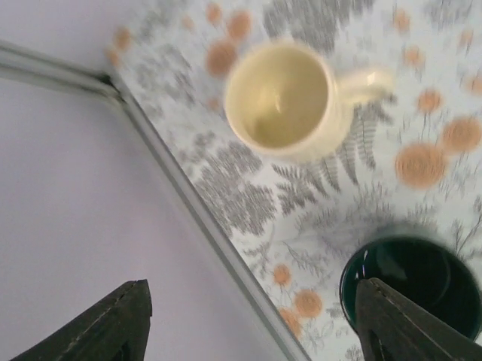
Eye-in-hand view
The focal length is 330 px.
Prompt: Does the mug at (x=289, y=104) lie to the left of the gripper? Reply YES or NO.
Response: NO

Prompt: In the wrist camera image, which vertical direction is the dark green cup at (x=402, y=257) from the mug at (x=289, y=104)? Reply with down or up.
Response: down

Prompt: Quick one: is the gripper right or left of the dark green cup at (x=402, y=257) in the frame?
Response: left

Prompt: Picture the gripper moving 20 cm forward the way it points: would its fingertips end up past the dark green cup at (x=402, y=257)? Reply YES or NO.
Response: YES

